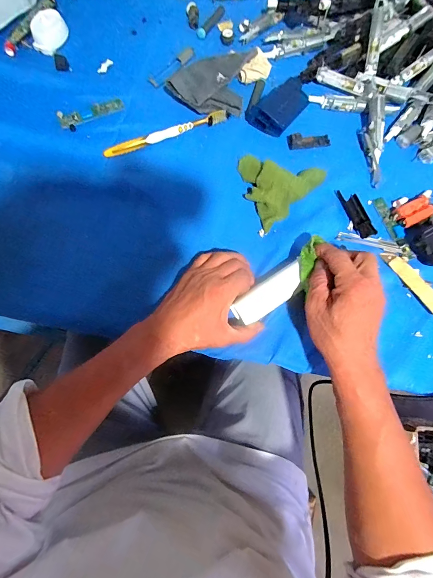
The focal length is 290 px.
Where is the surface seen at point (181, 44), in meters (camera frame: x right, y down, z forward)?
(-0.055, -0.385, 0.456)

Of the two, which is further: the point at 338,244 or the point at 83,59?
the point at 83,59

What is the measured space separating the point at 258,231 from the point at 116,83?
1.040ft

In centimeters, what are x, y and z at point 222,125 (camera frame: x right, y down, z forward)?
(0.8, -24.0, 42.3)

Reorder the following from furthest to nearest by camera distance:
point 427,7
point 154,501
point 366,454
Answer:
point 427,7, point 154,501, point 366,454

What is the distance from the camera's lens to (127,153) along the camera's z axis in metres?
0.408

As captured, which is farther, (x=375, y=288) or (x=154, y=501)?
(x=154, y=501)

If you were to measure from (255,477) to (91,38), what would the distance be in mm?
700

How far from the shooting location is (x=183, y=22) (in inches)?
18.36

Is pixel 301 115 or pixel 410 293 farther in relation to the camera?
pixel 301 115

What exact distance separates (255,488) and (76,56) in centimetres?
67.9

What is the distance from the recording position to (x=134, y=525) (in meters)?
0.315

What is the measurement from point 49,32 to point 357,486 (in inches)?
28.16

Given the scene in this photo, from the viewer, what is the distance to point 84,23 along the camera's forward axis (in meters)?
0.462

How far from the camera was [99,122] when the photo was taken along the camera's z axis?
42.0 cm

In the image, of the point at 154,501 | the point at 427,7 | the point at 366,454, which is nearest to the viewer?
the point at 366,454

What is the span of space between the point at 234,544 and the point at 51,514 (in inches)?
8.67

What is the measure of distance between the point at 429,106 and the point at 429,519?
0.504 meters

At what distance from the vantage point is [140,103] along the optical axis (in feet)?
1.425

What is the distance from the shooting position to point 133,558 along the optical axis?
0.921ft

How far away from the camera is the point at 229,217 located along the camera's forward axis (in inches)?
15.20

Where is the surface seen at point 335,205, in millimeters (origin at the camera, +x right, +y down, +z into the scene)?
(162, -114, 394)

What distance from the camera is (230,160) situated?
1.355ft
